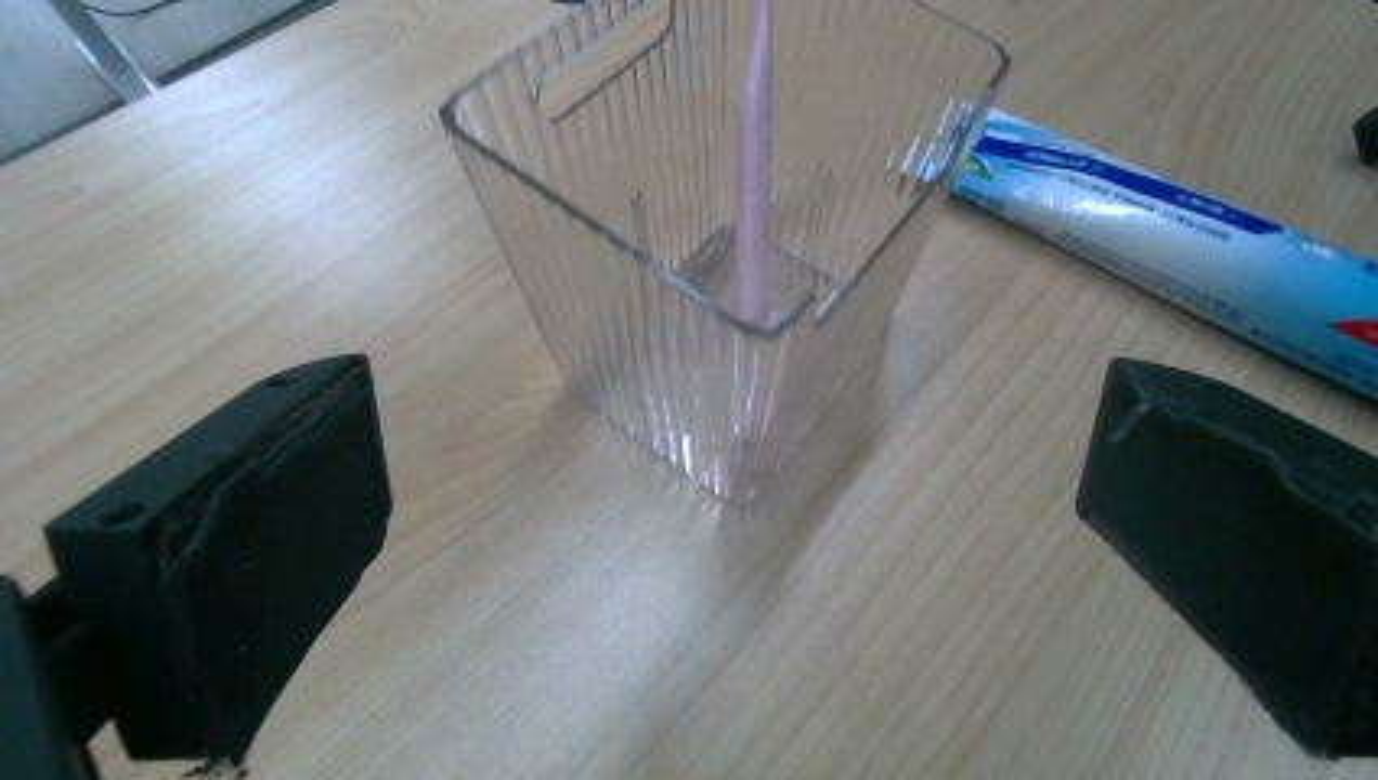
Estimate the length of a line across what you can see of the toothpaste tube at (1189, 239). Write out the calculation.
True size ≈ 3.5 cm
Opposite edges: (1164, 294), (1208, 200)
Size in the image = √((1208 − 1164)² + (294 − 200)²) = 104 px
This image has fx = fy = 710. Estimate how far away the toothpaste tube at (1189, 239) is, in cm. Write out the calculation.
Distance from the camera = focal length × true size ÷ size in the image = 710 × 3.5 ÷ 104 = 23.9 cm
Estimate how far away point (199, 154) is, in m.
0.318
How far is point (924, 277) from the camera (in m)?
0.271
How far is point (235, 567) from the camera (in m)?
0.060
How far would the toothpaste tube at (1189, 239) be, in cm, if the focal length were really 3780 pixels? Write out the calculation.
Distance from the camera = focal length × true size ÷ size in the image = 3780 × 3.5 ÷ 104 = 127.2 cm
